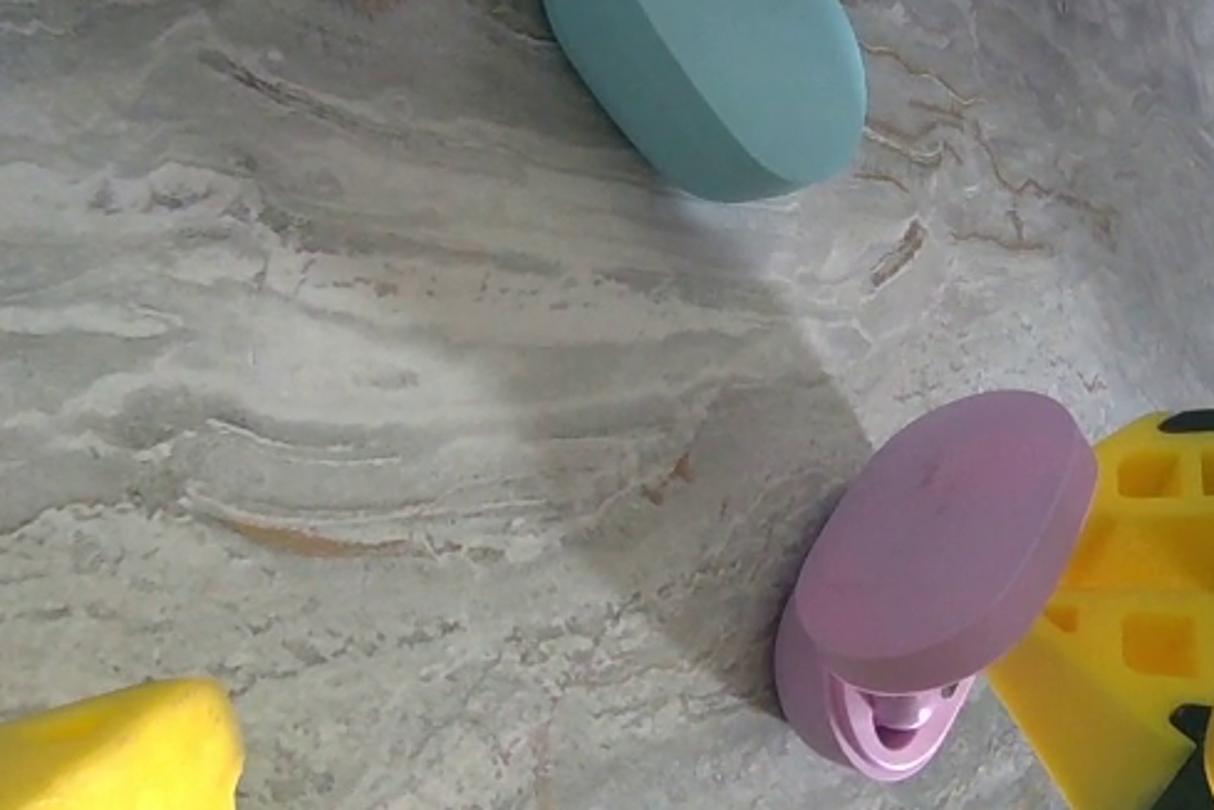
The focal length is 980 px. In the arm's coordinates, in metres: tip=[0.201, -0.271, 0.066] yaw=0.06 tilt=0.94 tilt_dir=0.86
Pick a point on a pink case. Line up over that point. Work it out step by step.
Pink case: at (940, 558)
Where the gripper would land: (444, 667)
Gap right in the image ≈ 0.058 m
Gap up in the image ≈ 0.015 m
Image right, in the arm's axes = (cos(yaw), sin(yaw)) = (cos(0.06), sin(0.06)) = (0.998, 0.060)
Image up, in the arm's axes = (-sin(yaw), cos(yaw)) = (-0.060, 0.998)
Move = gap right × image right + gap up × image up = 0.058 × (0.998, 0.060) + 0.015 × (-0.060, 0.998) = (0.057, 0.018) m
Target = tip + move = (0.201, -0.271) + (0.057, 0.018) = (0.258, -0.253) m
Length of the move = √(0.057² + 0.018²) = 0.060 m
Already lined up (within 0.02 m)? 0.060 ≥ 0.02, so no
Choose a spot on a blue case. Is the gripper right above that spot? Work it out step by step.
Blue case: at (704, 8)
Where the gripper would land: (444, 667)
Gap right in the image ≈ 0.022 m
Gap up in the image ≈ 0.093 m
Image right, in the arm's axes = (cos(yaw), sin(yaw)) = (cos(0.06), sin(0.06)) = (0.998, 0.060)
Image up, in the arm's axes = (-sin(yaw), cos(yaw)) = (-0.060, 0.998)
Move = gap right × image right + gap up × image up = 0.022 × (0.998, 0.060) + 0.093 × (-0.060, 0.998) = (0.016, 0.094) m
Target = tip + move = (0.201, -0.271) + (0.016, 0.094) = (0.217, -0.177) m
Length of the move = √(0.016² + 0.094²) = 0.095 m
Lined up (within 0.02 m)? 0.095 ≥ 0.02, so no
